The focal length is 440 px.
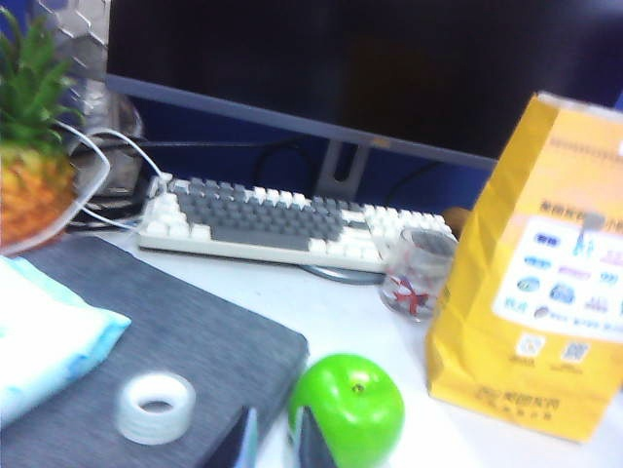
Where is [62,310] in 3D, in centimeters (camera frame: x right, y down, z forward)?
(-17.8, 5.2, 30.7)

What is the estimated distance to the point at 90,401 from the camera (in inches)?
11.42

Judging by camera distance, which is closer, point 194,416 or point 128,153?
point 194,416

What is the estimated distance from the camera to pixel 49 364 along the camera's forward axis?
273 millimetres

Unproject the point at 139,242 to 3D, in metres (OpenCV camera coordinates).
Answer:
(-0.198, 0.008, 0.488)

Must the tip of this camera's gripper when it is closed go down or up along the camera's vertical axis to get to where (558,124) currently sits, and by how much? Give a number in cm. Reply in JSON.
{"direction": "up", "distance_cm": 11.2}

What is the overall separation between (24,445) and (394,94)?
46.2 cm

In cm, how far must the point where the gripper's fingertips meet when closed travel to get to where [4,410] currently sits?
23.4

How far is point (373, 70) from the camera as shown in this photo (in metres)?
0.49

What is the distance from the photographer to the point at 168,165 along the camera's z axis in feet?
2.07

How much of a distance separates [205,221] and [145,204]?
7.7 cm

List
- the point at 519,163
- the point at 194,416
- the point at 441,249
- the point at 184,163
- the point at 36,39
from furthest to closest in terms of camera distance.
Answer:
the point at 184,163
the point at 441,249
the point at 36,39
the point at 519,163
the point at 194,416

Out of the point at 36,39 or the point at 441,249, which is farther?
the point at 441,249

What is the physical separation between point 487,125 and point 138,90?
1.341ft

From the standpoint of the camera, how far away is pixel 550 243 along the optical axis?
0.33 m

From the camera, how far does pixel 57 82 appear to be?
0.39m

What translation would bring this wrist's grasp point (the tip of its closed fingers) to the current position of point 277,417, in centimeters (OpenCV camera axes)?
(-2.3, 10.3, 24.8)

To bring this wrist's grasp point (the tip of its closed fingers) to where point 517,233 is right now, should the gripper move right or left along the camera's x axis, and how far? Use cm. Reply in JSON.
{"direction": "right", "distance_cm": 15.7}

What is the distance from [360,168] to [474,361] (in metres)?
0.35

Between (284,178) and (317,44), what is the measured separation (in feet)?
0.81

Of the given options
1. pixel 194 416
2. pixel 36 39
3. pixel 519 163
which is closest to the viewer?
pixel 194 416

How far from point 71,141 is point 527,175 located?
0.42 metres

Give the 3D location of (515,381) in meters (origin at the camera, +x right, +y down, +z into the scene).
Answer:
(0.170, 0.127, 0.385)

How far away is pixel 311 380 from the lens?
0.30 m

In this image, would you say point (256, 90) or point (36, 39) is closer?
point (36, 39)

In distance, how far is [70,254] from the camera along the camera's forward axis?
0.42 meters

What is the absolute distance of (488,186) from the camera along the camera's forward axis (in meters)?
0.37
